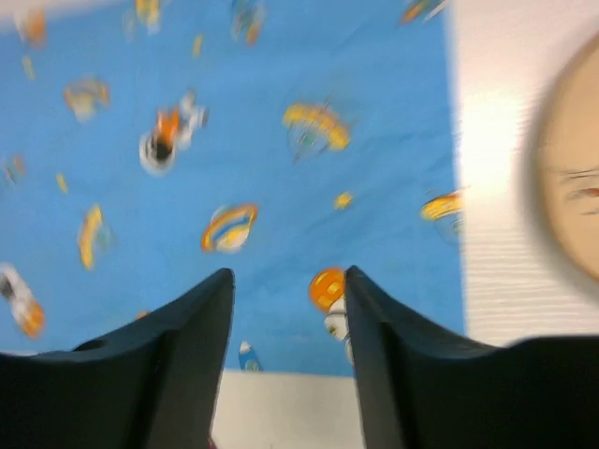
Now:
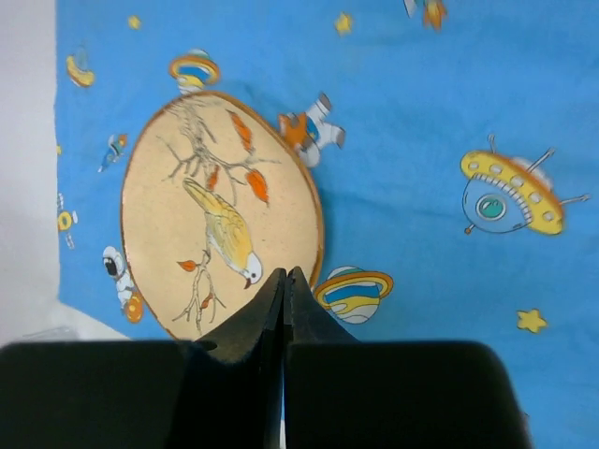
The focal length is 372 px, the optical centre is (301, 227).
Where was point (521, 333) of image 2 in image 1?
[338, 211]
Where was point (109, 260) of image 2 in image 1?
[4, 280]
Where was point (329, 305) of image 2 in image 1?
[216, 242]
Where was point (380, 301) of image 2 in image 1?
[251, 224]
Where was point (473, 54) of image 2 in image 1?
[275, 55]
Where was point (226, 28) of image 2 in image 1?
[112, 64]
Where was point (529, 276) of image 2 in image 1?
[334, 173]
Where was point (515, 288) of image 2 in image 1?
[328, 184]
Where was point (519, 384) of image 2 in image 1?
[347, 247]
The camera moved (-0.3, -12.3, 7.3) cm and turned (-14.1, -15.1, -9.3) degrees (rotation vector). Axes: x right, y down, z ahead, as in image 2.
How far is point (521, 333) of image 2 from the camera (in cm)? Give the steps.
In image 1: (338, 211)
Lens distortion: small
With the camera's turn undone = (338, 211) rotated by (14.1, 15.1, 9.3) degrees = (456, 128)
Disparity in y = 128 - 333 = -205 px
Pixels from centre = 128 - 227 = -99 px
Depth = (focal length × move down - pixels from centre × move ahead) / disparity = (372 × (-12.3) - (-99) × 7.3) / (-205) = (-4575.6 - (-722.7)) / (-205) = -3852.9 / (-205) = 18.8 cm
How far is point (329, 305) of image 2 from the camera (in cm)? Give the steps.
In image 1: (216, 242)
Lens distortion: small
With the camera's turn undone = (216, 242) rotated by (14.1, 15.1, 9.3) degrees = (321, 144)
Disparity in y = 144 - 305 = -161 px
Pixels from centre = 144 - 227 = -83 px
Depth = (focal length × move down - pixels from centre × move ahead) / disparity = (372 × (-12.3) - (-83) × 7.3) / (-161) = (-4575.6 - (-605.9)) / (-161) = -3969.7 / (-161) = 24.7 cm
